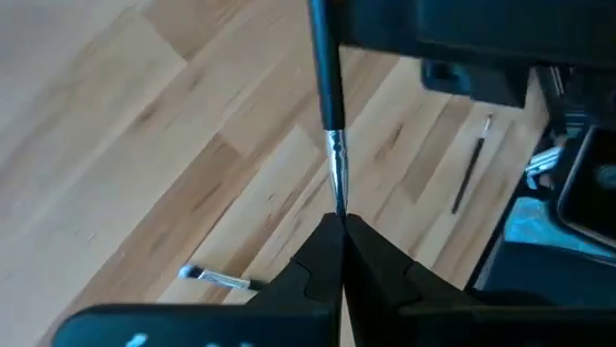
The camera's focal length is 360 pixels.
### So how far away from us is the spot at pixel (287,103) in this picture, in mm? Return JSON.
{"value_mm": 273}

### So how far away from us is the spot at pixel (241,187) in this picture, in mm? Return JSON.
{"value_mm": 261}

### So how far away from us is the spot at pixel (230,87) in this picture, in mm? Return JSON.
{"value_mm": 244}

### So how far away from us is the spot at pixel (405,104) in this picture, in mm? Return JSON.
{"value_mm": 354}

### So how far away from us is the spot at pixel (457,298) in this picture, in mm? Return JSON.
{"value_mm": 60}

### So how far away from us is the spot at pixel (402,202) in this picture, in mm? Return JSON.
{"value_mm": 375}

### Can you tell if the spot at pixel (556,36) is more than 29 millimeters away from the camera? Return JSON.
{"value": true}

